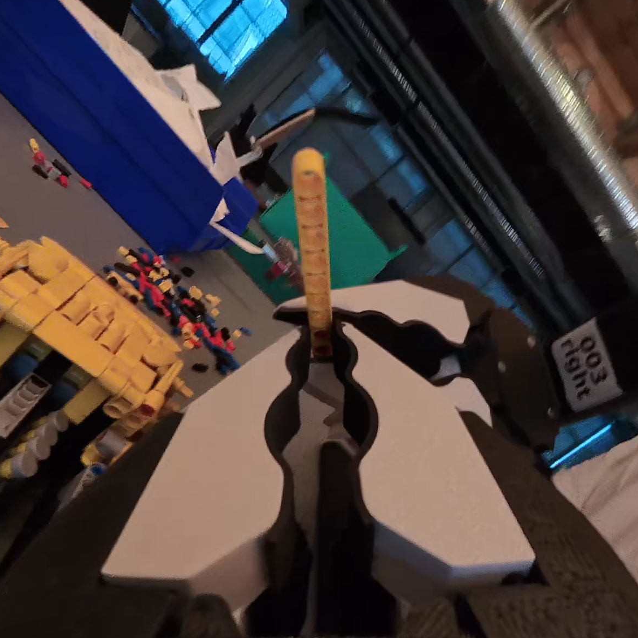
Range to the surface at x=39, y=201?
35.4 centimetres
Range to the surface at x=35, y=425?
15.0 centimetres
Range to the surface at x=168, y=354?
19.1 centimetres
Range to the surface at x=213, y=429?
8.8 centimetres
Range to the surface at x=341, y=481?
38.1 centimetres
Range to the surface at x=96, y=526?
6.7 centimetres
